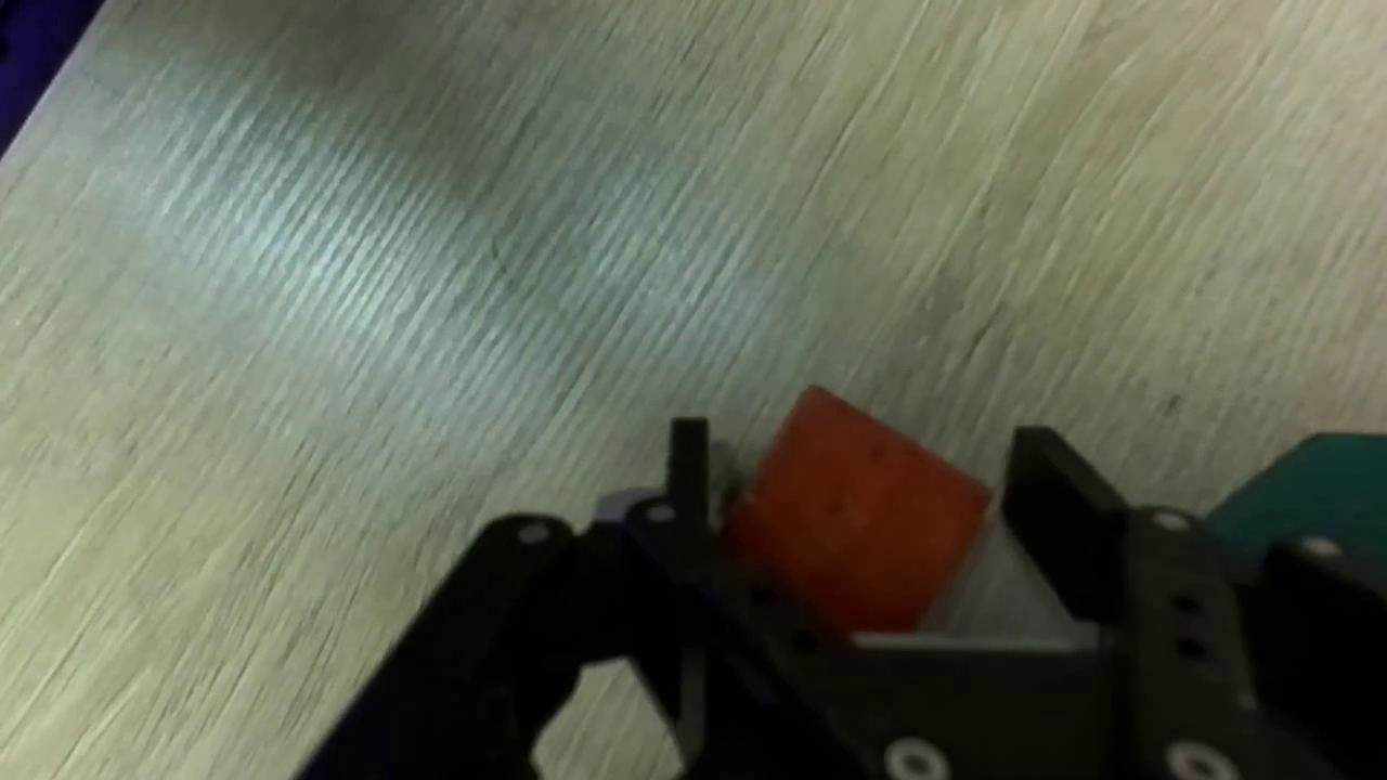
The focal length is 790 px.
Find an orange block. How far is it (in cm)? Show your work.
Position in the image: (859, 512)
Edges: (760, 466), (948, 579)
Apparent size = √((948 - 760)² + (579 - 466)²) = 219 px
Real size ≈ 3.9 cm
Distance from the camera = focal length · real size / apparent size = 790 · 3.9 / 219 = 14.1 cm
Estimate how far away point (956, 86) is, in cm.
18.8
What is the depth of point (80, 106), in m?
0.200
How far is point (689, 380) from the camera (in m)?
0.186
